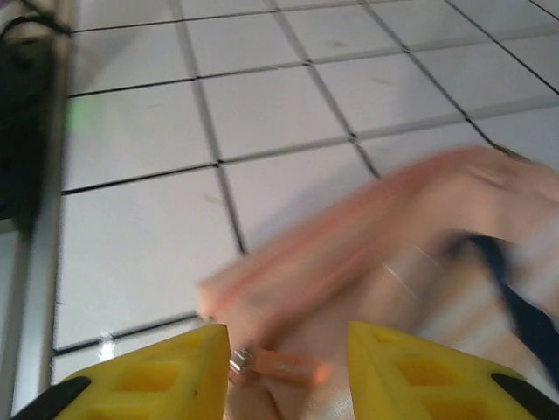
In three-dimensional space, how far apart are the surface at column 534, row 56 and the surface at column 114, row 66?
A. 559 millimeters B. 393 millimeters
B.
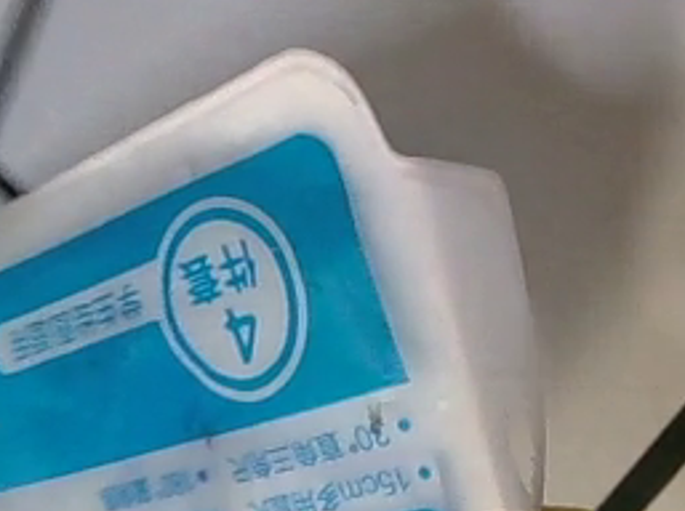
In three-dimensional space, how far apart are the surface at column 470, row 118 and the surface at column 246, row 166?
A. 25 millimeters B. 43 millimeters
A.
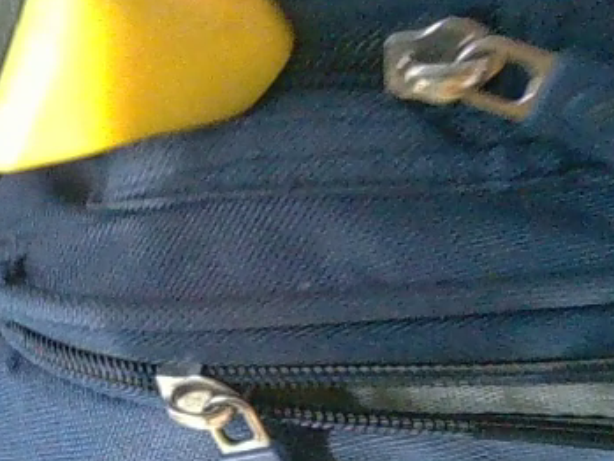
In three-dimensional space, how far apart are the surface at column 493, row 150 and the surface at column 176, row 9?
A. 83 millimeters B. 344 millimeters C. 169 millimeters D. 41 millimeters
D.
